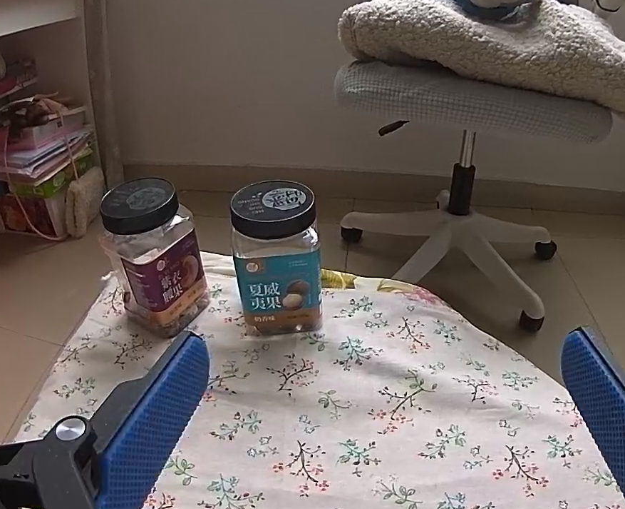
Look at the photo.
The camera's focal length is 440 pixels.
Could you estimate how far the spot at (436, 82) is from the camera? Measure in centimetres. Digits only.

60.9

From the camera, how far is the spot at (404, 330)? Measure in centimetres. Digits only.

51.6

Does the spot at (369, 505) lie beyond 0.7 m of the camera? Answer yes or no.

no

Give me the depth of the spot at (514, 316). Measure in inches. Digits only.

35.1

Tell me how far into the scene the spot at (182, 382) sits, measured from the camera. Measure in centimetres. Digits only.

10.6

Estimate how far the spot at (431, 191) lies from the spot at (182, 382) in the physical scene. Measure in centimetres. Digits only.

132.0

